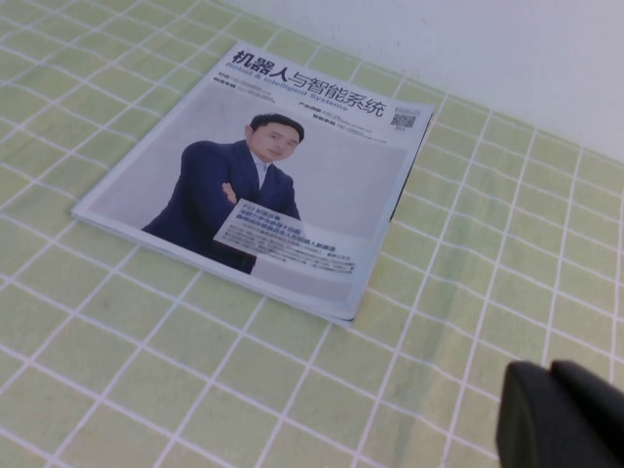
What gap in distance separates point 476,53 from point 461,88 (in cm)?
4.0

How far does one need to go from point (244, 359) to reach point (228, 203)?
0.136 metres

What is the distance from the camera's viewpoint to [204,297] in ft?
1.312

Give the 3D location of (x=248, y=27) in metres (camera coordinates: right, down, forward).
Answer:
(-0.065, -0.230, 0.626)

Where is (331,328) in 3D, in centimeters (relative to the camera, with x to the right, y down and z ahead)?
(1.4, 5.6, 40.5)

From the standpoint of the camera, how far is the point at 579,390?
101 millimetres

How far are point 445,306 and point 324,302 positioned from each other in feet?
0.302

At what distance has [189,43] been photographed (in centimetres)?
58.6

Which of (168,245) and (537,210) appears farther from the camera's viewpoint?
(537,210)

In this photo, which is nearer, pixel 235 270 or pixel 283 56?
pixel 235 270

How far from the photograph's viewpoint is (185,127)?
1.659 feet

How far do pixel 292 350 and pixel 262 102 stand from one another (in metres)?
0.260

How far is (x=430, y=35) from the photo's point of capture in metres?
0.595

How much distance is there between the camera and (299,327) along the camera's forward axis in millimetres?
401

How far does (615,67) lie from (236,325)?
16.84 inches

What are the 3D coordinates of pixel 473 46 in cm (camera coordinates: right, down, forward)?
(16.0, -19.7, 58.6)

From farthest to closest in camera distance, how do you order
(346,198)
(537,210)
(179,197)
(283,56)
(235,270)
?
(283,56), (537,210), (346,198), (179,197), (235,270)

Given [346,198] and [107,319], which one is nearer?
[107,319]

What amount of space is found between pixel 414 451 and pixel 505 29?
0.407 m

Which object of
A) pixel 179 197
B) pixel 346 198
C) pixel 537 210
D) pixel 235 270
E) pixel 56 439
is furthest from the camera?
pixel 537 210

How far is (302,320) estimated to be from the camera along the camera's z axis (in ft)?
1.327

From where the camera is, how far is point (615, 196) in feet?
1.861

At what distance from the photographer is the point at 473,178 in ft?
1.776
